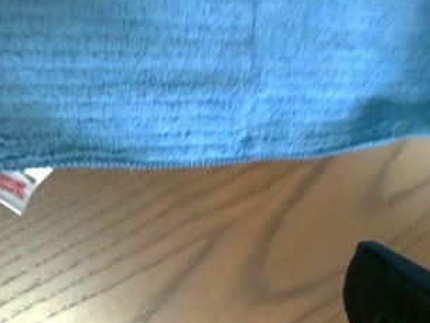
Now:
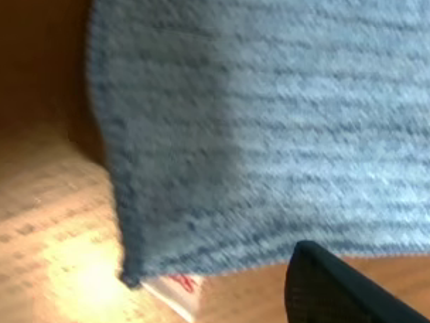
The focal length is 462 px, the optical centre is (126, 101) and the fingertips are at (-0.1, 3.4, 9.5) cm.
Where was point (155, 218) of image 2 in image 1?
out of view
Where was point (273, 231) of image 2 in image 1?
[65, 150]
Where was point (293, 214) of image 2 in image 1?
[82, 142]
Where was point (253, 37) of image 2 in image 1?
[35, 34]
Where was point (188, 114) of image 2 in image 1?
[0, 81]
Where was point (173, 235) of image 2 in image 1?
out of view
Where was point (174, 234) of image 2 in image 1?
out of view
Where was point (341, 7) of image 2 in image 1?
[87, 12]
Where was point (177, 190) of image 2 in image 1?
out of view
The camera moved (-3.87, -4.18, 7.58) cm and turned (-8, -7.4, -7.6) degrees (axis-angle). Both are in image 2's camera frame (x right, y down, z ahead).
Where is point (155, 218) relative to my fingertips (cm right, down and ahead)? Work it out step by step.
In image 1: out of view, so can't triangulate
Estimated depth ≈ 11.2 cm
Right of the camera = (x - centre x) * depth / focal length = (155 - 126) * 11.2 / 462 = 0.7 cm
Down from the camera = (y - centre y) * depth / focal length = (218 - 101) * 11.2 / 462 = 2.8 cm
Offset = (right, down, depth) - fingertips = (0.7, 2.8, 11.2) - (-0.1, 3.4, 9.5) = (0.8, -0.6, 1.7) cm
Between the fingers? no
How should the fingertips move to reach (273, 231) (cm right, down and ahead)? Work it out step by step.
In image 1: (65, 150)
Lens distortion: small
With the camera's turn undone = (65, 150) rotated by (8, 7.4, 7.6) degrees = (123, 81)
Shift in x = 123 - 273 = -150 px
Pixels from centre = 123 - 126 = -3 px
Depth = (focal length * move right - pixels from centre * move ahead) / shift = (462 * (-3.87) - (-3) * 7.58) / (-150) = (-1787.94 - (-22.74)) / (-150) = -1765.2 / (-150) = 11.8 cm
Right of the camera = (x - centre x) * depth / focal length = (273 - 126) * 11.8 / 462 = 3.8 cm
Down from the camera = (y - centre y) * depth / focal length = (231 - 101) * 11.8 / 462 = 3.3 cm
Offset = (right, down, depth) - fingertips = (3.8, 3.3, 11.8) - (-0.1, 3.4, 9.5) = (3.9, -0.1, 2.3) cm
Between the fingers? no
